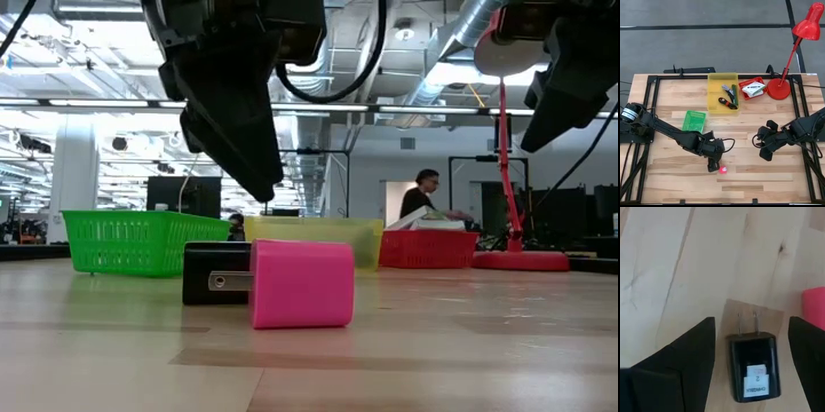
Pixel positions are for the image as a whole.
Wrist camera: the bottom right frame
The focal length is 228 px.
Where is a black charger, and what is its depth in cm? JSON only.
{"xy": [753, 366], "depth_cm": 14.1}
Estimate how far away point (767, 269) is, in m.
0.182
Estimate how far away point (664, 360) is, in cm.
6.5
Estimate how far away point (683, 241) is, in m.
0.175
